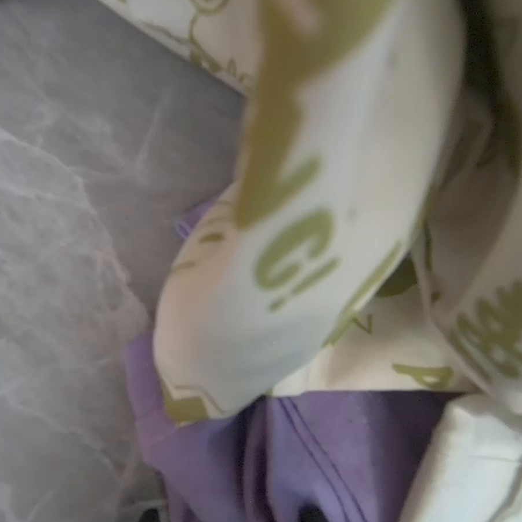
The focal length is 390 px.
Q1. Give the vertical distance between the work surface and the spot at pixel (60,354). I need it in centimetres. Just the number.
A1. 0.0

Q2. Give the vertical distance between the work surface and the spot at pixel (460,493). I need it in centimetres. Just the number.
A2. 4.3

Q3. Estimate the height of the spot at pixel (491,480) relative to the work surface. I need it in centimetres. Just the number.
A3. 4.4

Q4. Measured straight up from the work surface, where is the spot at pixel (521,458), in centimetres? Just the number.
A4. 4.5

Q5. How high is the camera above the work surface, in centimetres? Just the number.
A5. 10.0

